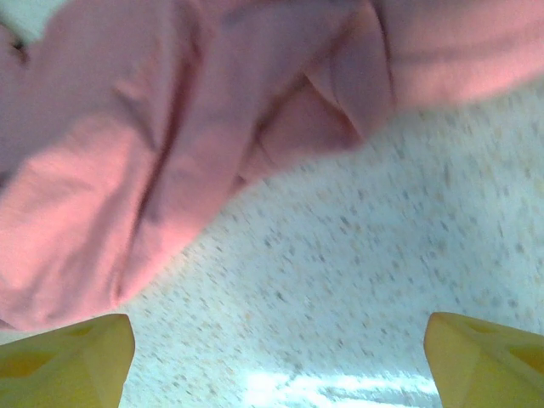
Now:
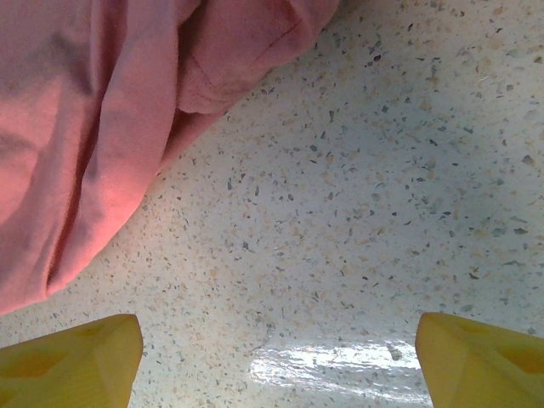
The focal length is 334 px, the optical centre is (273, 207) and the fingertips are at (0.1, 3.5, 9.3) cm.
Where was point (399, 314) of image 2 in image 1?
[412, 364]
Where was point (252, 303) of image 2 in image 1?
[282, 345]
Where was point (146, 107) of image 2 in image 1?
[212, 172]
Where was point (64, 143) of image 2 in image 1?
[130, 190]
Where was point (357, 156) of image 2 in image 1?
[381, 230]
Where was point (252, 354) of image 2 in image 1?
[279, 389]
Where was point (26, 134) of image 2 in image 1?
[92, 181]
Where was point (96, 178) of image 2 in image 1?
[160, 223]
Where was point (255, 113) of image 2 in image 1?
[293, 185]
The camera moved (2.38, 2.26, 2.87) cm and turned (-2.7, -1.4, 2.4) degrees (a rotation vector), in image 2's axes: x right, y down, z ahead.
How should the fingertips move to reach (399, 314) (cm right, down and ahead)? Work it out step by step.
Match in image 1: (412, 364)
Lens distortion: small
Without the rotation = (412, 364) rotated by (2.7, 1.4, -2.4) degrees = (425, 341)
Parallax in y = 341 - 314 = 27 px
Pixels from centre = 341 - 207 = 134 px
Depth = (focal length × move down - pixels from centre × move ahead) / parallax = (334 × 2.26 - 134 × 2.87) / 27 = (754.84 - 384.58) / 27 = 370.26 / 27 = 13.7 cm
Right of the camera = (x - centre x) × depth / focal length = (399 - 273) × 13.7 / 334 = 5.2 cm
Down from the camera = (y - centre y) × depth / focal length = (314 - 207) × 13.7 / 334 = 4.4 cm
Offset = (right, down, depth) - fingertips = (5.2, 4.4, 13.7) - (0.1, 3.5, 9.3) = (5.1, 0.9, 4.4) cm
Between the fingers? no
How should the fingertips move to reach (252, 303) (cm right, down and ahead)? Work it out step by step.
Match in image 1: (282, 345)
Lens distortion: small
Without the rotation = (282, 345) rotated by (2.7, 1.4, -2.4) degrees = (295, 326)
Parallax in x = 295 - 252 = 43 px
Pixels from centre = 295 - 273 = 22 px
Depth = (focal length × move right - pixels from centre × move ahead) / parallax = (334 × 2.38 - 22 × 2.87) / 43 = (794.92 - 63.14) / 43 = 731.78 / 43 = 17.0 cm
Right of the camera = (x - centre x) × depth / focal length = (252 - 273) × 17.0 / 334 = -1.1 cm
Down from the camera = (y - centre y) × depth / focal length = (303 - 207) × 17.0 / 334 = 4.9 cm
Offset = (right, down, depth) - fingertips = (-1.1, 4.9, 17.0) - (0.1, 3.5, 9.3) = (-1.2, 1.4, 7.7) cm
Between the fingers? no
